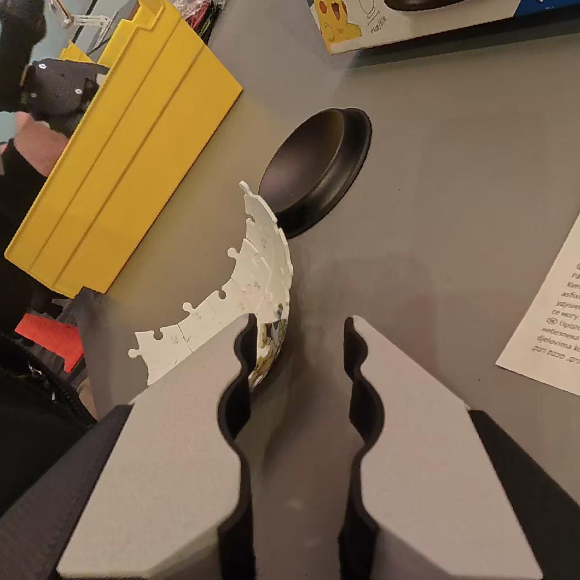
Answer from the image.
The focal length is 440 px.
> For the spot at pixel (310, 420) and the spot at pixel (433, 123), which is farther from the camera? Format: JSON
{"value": "spot at pixel (433, 123)"}
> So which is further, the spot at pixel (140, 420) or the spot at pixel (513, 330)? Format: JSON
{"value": "spot at pixel (513, 330)"}
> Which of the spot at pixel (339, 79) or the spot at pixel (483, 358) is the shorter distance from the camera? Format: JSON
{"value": "spot at pixel (483, 358)"}
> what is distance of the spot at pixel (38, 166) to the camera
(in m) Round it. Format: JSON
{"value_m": 0.52}
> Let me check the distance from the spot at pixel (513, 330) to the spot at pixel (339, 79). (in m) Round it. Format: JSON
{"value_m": 0.24}
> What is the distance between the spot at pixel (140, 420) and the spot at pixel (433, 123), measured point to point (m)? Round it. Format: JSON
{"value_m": 0.20}
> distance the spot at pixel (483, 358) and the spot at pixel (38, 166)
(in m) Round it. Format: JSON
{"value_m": 0.53}
